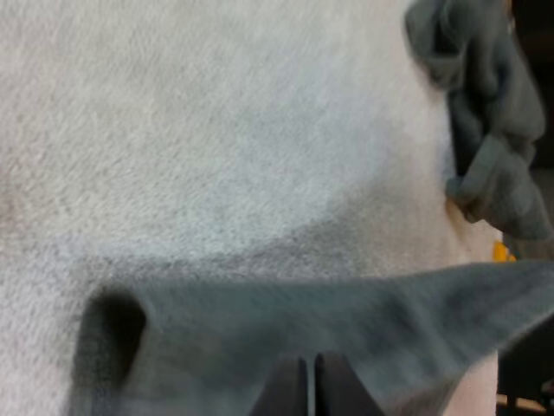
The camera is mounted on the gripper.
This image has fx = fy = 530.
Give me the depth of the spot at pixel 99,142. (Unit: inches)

~7.1 in.

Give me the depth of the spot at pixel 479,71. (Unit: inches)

~16.9 in.

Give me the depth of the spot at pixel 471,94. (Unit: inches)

~17.5 in.

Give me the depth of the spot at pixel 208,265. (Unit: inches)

~8.9 in.

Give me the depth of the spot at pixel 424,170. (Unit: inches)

~15.7 in.

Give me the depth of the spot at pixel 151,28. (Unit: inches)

~7.7 in.

